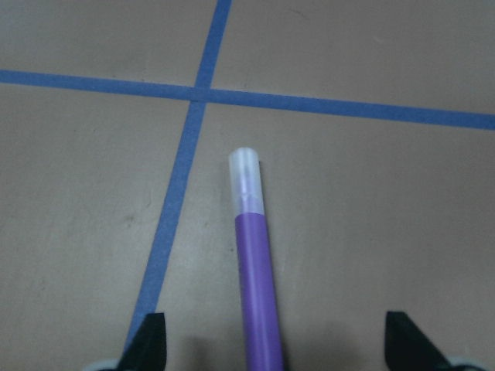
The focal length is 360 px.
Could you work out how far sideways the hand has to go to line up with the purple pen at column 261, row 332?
left by 0.007 m
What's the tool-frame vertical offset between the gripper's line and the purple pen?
down by 0.004 m
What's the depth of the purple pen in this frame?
0.154 m
